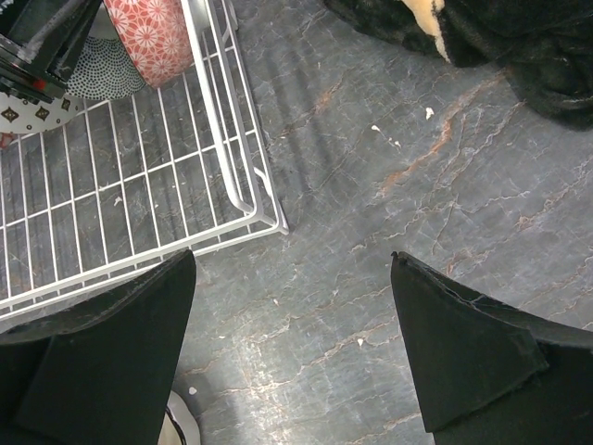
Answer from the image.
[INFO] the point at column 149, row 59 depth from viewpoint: 24cm.
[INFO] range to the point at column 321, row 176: 33cm.
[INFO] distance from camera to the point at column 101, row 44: 28cm.
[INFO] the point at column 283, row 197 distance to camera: 33cm.
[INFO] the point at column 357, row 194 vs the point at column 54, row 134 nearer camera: The point at column 357, row 194.
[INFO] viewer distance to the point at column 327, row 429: 29cm.
